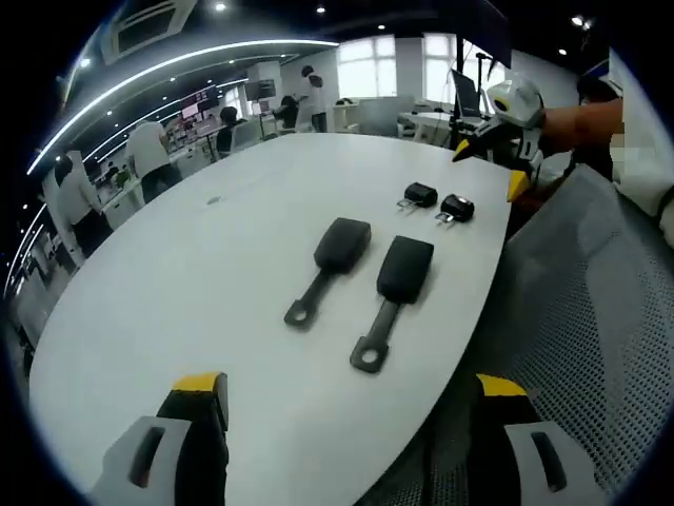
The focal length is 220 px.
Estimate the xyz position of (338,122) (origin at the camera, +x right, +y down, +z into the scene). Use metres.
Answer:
(-0.094, -2.007, 2.651)

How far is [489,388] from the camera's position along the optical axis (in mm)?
72

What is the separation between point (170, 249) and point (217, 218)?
0.117 metres

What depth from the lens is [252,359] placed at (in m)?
0.189

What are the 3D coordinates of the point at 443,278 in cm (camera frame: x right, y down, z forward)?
(12.0, 1.4, 25.3)

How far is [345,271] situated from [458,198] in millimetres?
254

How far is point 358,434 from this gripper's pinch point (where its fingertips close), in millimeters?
78

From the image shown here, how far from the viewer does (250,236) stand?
0.337 m

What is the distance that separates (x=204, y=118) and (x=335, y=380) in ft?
15.284

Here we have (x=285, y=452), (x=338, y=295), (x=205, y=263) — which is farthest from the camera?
(x=205, y=263)

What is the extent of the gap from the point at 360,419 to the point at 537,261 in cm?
26.5

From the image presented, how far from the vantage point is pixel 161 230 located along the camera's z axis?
393 mm

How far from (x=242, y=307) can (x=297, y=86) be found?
161.85 inches

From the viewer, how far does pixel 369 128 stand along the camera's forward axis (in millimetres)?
2380

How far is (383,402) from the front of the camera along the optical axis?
0.525 ft

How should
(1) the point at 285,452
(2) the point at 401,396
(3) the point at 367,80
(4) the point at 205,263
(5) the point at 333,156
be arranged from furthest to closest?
(3) the point at 367,80, (5) the point at 333,156, (4) the point at 205,263, (2) the point at 401,396, (1) the point at 285,452

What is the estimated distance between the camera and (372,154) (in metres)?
0.600

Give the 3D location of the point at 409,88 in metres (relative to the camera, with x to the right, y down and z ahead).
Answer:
(1.100, -3.087, 2.830)

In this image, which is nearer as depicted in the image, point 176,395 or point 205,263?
point 176,395

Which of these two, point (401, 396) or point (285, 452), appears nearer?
point (285, 452)

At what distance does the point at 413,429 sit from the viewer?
0.141 metres

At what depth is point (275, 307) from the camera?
237 millimetres

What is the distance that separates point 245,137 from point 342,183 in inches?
77.84

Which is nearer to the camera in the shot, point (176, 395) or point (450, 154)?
point (176, 395)

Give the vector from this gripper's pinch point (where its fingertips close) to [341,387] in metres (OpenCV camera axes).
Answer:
(-0.007, 0.044, 0.056)

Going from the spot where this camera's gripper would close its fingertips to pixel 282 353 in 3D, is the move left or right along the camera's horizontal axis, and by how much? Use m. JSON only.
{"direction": "left", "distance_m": 0.063}

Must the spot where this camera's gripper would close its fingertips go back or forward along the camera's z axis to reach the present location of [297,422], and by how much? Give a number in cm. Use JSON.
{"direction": "forward", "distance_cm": 3.3}
